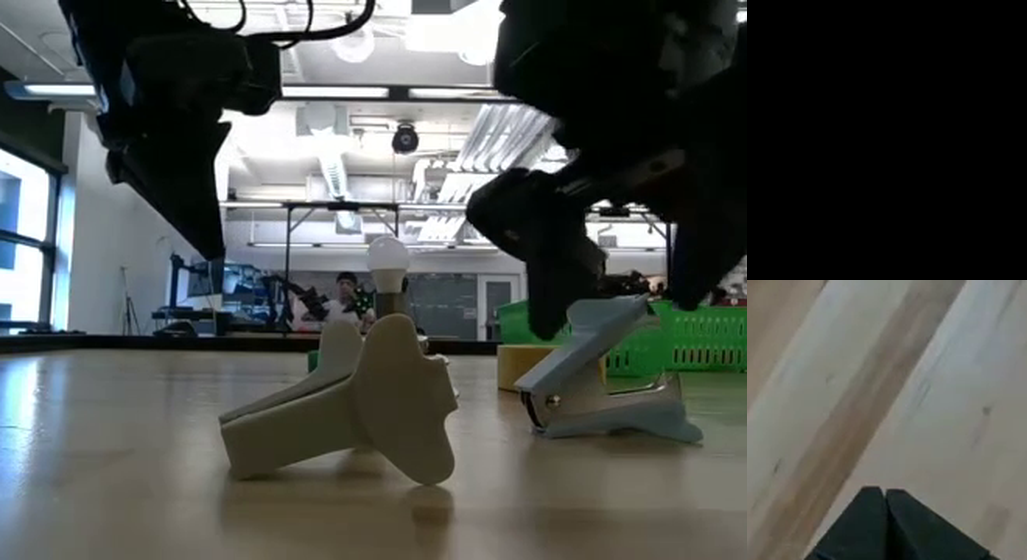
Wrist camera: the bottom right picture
**The spot at (x=790, y=559) to the spot at (x=773, y=481), how far?
A. 6.0 cm
B. 12.7 cm
C. 2.9 cm**
C. 2.9 cm

**What's the distance to the spot at (x=951, y=380) from the camera position?
A. 41.9 cm
B. 19.3 cm**
B. 19.3 cm

**How far back from the lens is the spot at (x=803, y=399)?
A. 86.8 cm
B. 31.2 cm
C. 52.1 cm
D. 18.7 cm**
D. 18.7 cm

**What's nearer the camera in this picture, the spot at (x=896, y=505) or the spot at (x=773, y=481)?
A. the spot at (x=896, y=505)
B. the spot at (x=773, y=481)**
A. the spot at (x=896, y=505)

**Report the point-to-point distance between the spot at (x=951, y=380) and the spot at (x=896, y=505).
A. 10.5 cm
B. 5.6 cm**
A. 10.5 cm

**How far from the camera would you say the spot at (x=790, y=559) is?
A. 18.2 cm
B. 3.9 cm
C. 39.3 cm
D. 8.4 cm**
A. 18.2 cm

**Give me the depth of the spot at (x=989, y=302).
A. 19.7 cm
B. 4.7 cm
C. 9.6 cm**
A. 19.7 cm

**How far does the camera sit from the spot at (x=874, y=340)?
A. 19.2 cm
B. 10.3 cm**
A. 19.2 cm

